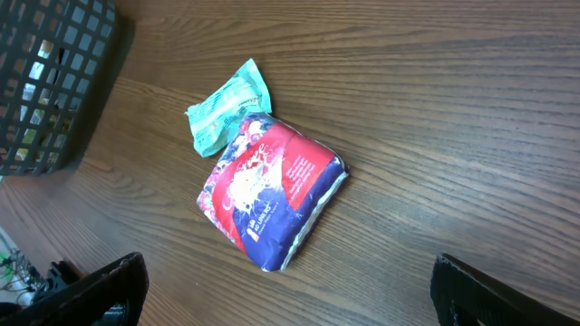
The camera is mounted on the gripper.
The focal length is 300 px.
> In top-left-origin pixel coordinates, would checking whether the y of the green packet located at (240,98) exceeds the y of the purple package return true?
no
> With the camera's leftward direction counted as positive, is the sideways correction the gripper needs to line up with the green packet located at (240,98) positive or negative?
positive
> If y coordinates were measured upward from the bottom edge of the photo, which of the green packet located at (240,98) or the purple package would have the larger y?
the green packet
